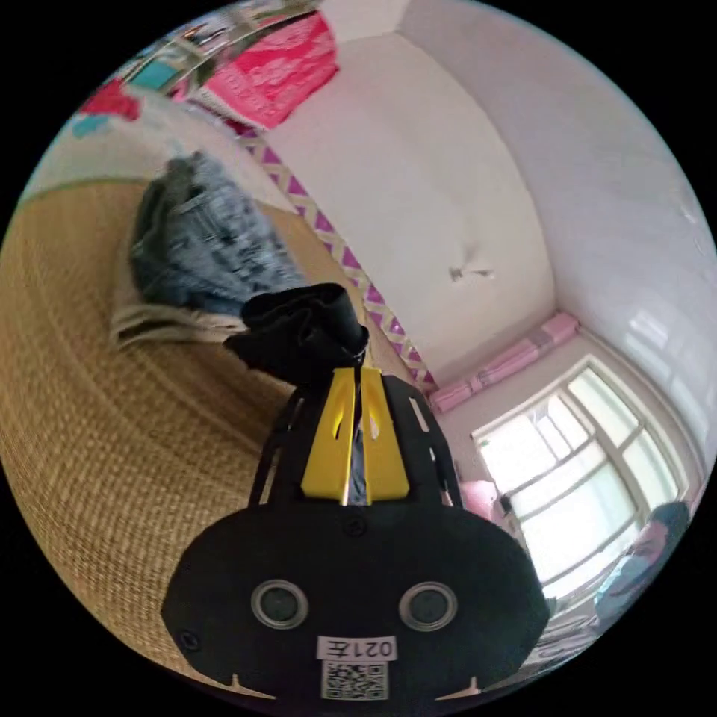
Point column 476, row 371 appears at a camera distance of 3.47m.
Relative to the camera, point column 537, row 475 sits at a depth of 2.07m.
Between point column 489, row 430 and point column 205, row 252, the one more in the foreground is point column 205, row 252.
